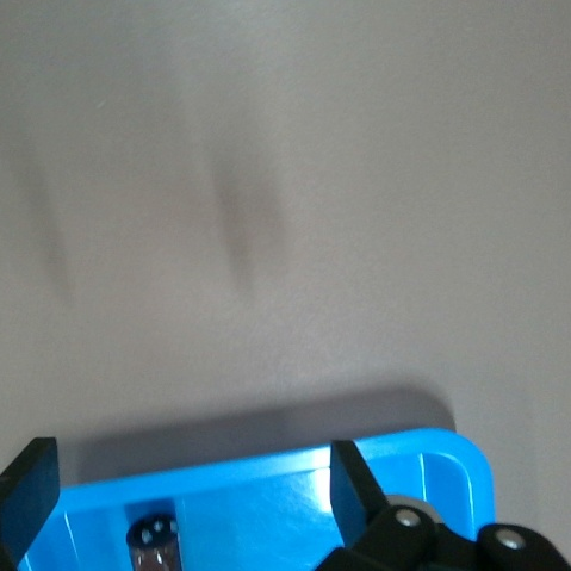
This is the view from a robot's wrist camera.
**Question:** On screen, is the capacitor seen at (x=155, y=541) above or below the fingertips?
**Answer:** Below

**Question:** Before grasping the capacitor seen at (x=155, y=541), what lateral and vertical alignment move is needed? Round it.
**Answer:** Left by 3 cm and down by 8 cm

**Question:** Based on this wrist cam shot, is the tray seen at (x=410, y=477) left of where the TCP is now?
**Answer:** No

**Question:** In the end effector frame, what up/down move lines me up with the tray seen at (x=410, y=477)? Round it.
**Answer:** Down by 6 cm

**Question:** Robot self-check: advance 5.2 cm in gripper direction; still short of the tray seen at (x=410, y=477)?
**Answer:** Yes

